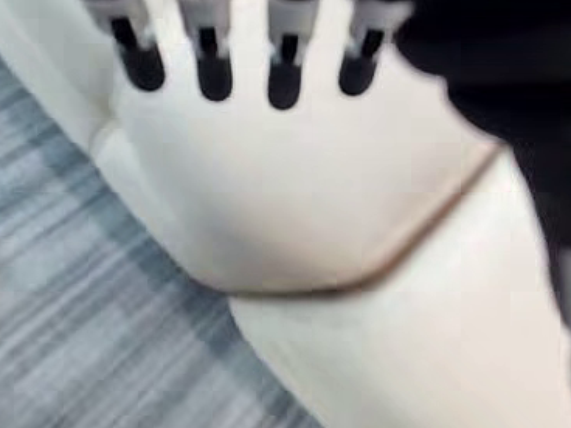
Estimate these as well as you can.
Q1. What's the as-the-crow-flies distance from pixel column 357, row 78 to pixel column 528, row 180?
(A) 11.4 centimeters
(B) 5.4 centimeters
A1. A

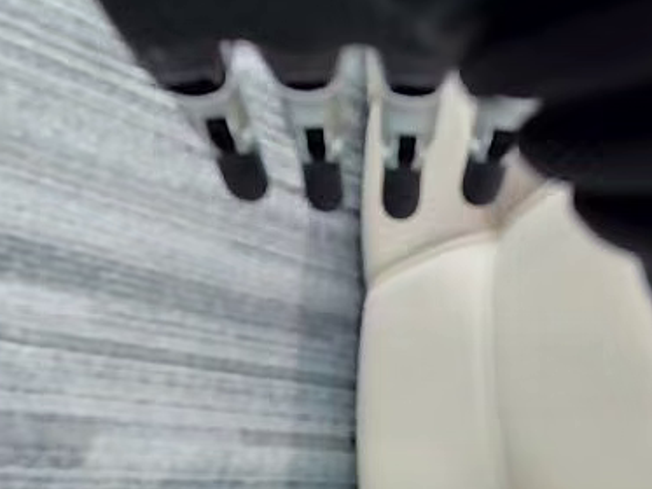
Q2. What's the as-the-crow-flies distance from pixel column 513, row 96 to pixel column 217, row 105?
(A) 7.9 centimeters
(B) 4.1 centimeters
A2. A

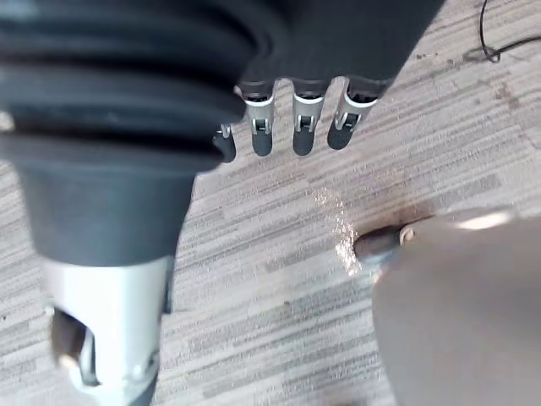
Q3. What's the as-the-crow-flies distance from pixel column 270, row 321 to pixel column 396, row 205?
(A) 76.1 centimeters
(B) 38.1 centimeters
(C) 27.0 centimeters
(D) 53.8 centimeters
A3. B

